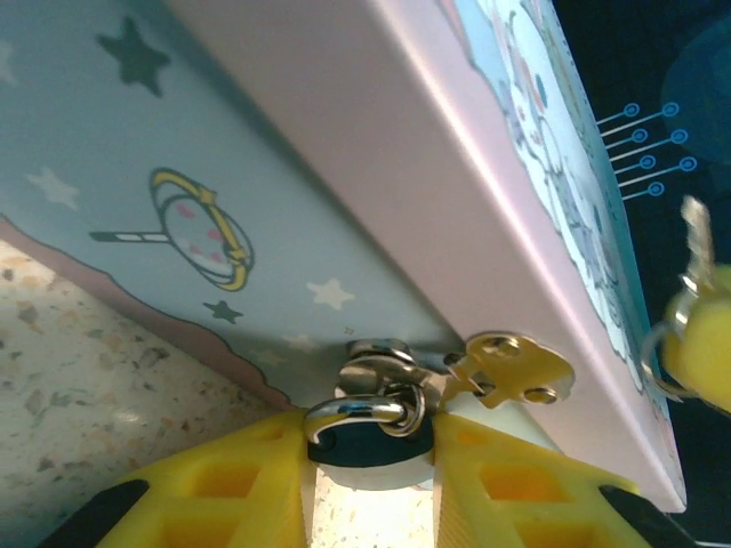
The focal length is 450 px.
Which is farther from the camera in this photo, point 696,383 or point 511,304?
point 696,383

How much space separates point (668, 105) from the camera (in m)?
0.556

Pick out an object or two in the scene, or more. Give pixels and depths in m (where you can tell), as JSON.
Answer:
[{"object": "key", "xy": [695, 246]}, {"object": "padlock", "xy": [372, 448], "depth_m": 0.080}, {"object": "brassy hasp", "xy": [514, 368], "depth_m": 0.068}, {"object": "pale blue tin", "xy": [227, 170], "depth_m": 0.051}, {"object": "speckled bench", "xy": [93, 343], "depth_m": 0.079}]

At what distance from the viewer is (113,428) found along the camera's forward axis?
0.079m

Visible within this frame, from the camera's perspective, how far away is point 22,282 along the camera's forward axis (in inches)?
2.88

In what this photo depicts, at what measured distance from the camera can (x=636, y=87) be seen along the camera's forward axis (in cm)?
57.7

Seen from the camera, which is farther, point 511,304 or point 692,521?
point 692,521

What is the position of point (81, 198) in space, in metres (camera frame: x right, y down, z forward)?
(-0.037, -0.010, 0.058)

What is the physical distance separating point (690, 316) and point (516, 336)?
0.045 metres

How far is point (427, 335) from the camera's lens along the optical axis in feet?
0.228

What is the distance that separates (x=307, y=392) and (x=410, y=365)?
0.031m

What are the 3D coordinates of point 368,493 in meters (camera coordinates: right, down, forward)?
(0.001, 0.063, 0.127)

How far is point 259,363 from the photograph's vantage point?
0.088 meters

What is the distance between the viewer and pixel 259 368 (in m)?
0.090

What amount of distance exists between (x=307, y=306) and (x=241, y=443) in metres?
0.027

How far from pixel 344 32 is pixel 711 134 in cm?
66.3

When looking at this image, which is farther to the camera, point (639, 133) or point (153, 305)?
point (639, 133)

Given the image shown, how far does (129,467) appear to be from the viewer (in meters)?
0.079
